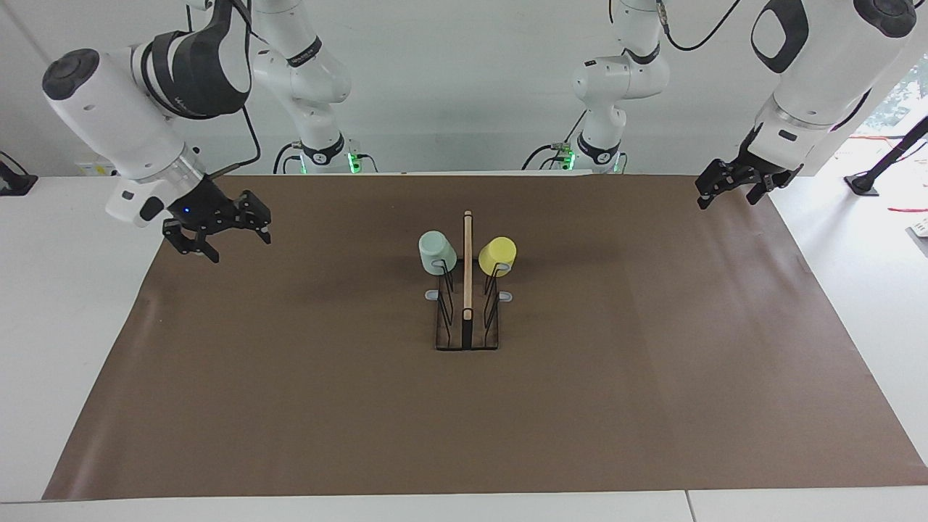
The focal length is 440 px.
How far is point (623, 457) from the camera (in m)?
0.825
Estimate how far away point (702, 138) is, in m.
1.960
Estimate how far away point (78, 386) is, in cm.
88.0
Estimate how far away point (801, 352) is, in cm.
95.8
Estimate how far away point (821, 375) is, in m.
0.929
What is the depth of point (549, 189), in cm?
122.6
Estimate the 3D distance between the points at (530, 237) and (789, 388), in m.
0.631
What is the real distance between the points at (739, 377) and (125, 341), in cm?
128.8
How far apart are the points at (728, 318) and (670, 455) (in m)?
0.359
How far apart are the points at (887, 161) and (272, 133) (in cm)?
205.9
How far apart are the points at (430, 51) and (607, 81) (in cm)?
74.8
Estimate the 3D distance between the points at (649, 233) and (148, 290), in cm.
120.4
